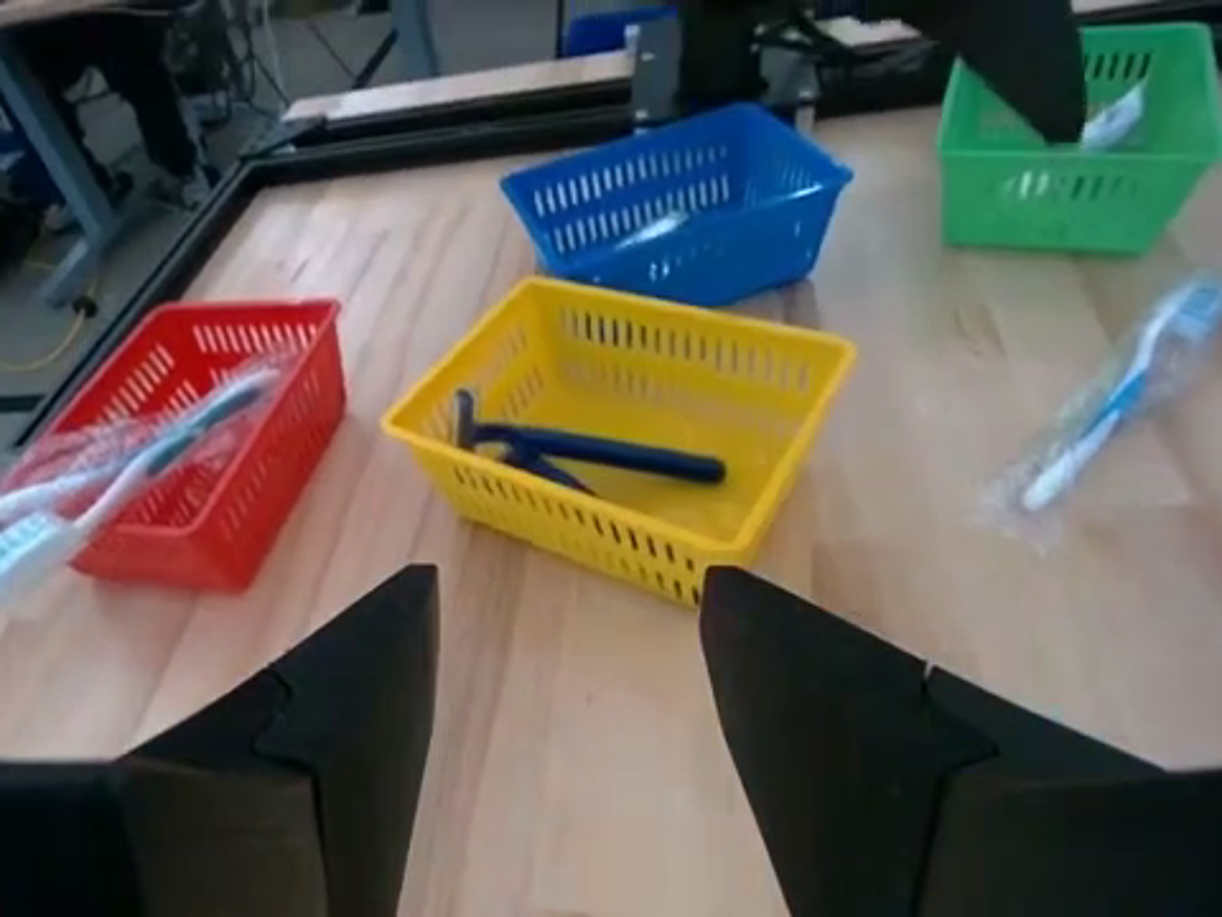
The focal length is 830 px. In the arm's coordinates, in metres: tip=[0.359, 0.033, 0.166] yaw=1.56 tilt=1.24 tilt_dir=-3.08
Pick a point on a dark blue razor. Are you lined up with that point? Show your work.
Dark blue razor: at (594, 449)
Going straight down, the gripper lands: below the image
Offset right in the image ≈ 0.003 m
Offset up in the image ≈ 0.196 m
Image right, in the arm's axes = (cos(yaw), sin(yaw)) = (cos(1.56), sin(1.56)) = (0.011, 1.000)
Image up, in the arm's axes = (-sin(yaw), cos(yaw)) = (-1.000, 0.011)
Move = offset right · image right + offset up · image up = 0.003 · (0.011, 1.000) + 0.196 · (-1.000, 0.011) = (-0.196, 0.005) m
Target = tip + move = (0.359, 0.033) + (-0.196, 0.005) = (0.163, 0.038) m
Distance to move = √((-0.196)² + 0.005²) = 0.196 m
Lined up (within 0.02 m)? 0.196 ≥ 0.02, so no
